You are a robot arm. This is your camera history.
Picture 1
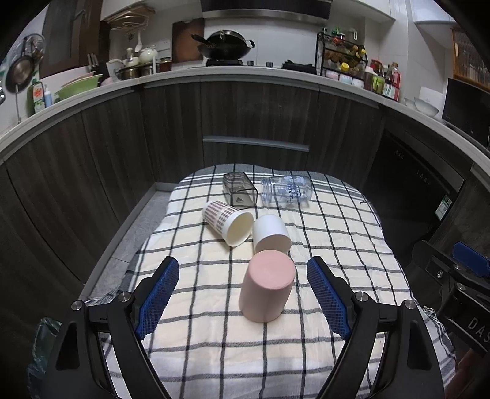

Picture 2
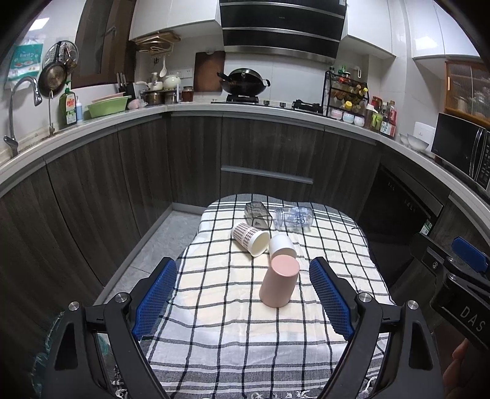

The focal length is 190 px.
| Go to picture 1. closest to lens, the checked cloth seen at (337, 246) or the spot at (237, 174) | checked cloth seen at (337, 246) |
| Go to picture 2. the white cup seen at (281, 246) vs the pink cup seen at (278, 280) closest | pink cup |
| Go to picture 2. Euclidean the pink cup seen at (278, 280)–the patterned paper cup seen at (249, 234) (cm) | 18 |
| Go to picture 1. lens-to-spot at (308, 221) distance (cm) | 43 |
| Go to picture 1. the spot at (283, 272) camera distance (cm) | 21 |
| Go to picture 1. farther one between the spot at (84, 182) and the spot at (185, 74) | spot at (185, 74) |
